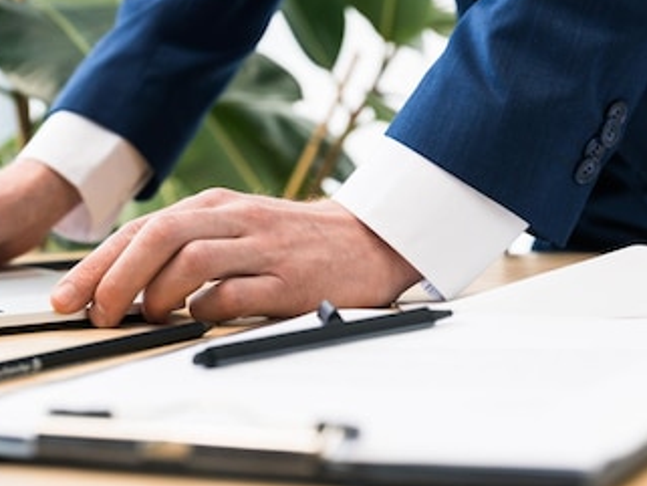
Question: What is the Euclidean distance between the black pen at x=61, y=357 and the shirt cuff at x=428, y=216?
1. 22.2 cm
2. 35.1 cm
Answer: 1.

Question: From end to end, how long is the black clipboard clip?
1. 16.7 cm
2. 11.2 cm
Answer: 2.

Question: Give me the depth of the black pen at x=61, y=357.
1. 173.2 cm
2. 313.3 cm
3. 95.8 cm
Answer: 3.

Question: Find the distance between the shirt cuff at x=428, y=216 and the camera.
1. 236.5 cm
2. 108.6 cm
Answer: 2.

Question: From the camera, how far is the black clipboard clip?
1. 79.3 cm
2. 150.3 cm
3. 284.8 cm
Answer: 1.

